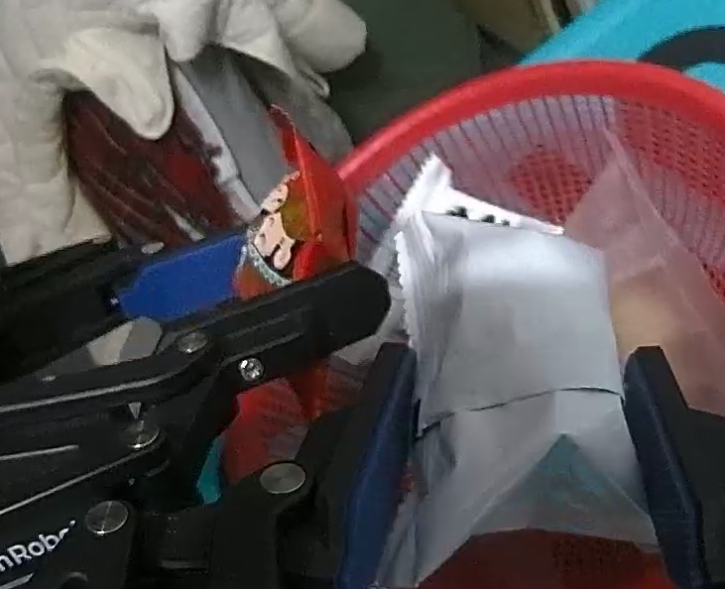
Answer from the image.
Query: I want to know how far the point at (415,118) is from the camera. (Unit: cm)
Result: Looking through the camera, the point at (415,118) is about 20.8 cm away.
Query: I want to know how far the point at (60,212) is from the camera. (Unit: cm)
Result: Looking through the camera, the point at (60,212) is about 74.3 cm away.
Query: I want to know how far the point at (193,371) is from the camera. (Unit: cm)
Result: Looking through the camera, the point at (193,371) is about 11.1 cm away.
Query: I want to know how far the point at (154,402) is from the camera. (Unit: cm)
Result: Looking through the camera, the point at (154,402) is about 10.7 cm away.
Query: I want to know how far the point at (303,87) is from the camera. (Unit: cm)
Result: Looking through the camera, the point at (303,87) is about 64.6 cm away.
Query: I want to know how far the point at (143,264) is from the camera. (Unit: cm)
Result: Looking through the camera, the point at (143,264) is about 16.3 cm away.
